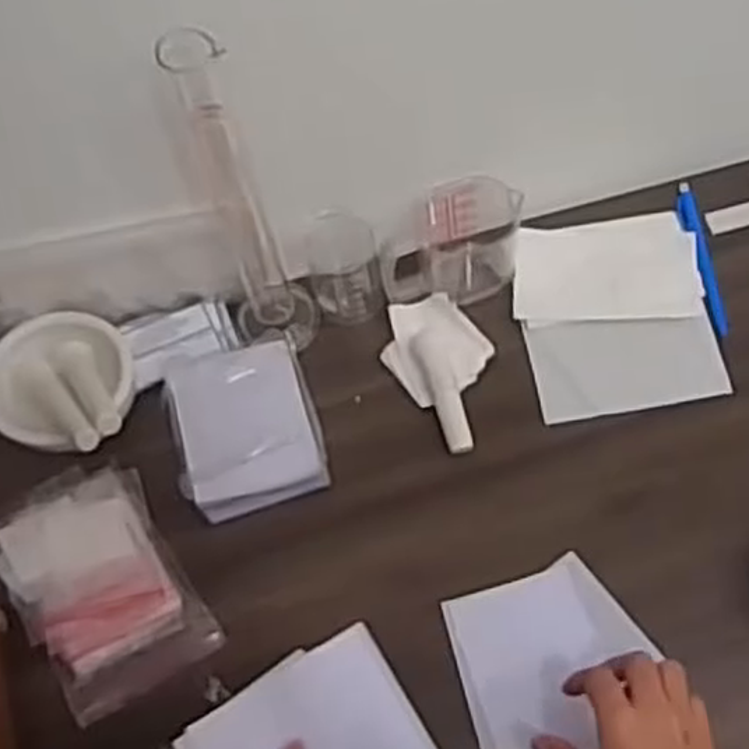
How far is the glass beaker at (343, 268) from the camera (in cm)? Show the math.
Edges: (335, 211), (350, 325)
Real span ~ 8.4 cm
Span in pixels = sqrt((350 - 335)**2 + (325 - 211)**2) = 115 px
Focal length ~ 1030 px
Depth = focal length * real span / span in pixels = 1030 * 8.4 / 115 = 75.2 cm
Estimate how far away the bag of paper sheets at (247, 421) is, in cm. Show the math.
Edges: (222, 351), (264, 508)
Real span ~ 11.3 cm
Span in pixels = sqrt((264 - 222)**2 + (508 - 351)**2) = 163 px
Depth = focal length * real span / span in pixels = 1030 * 11.3 / 163 = 71.4 cm
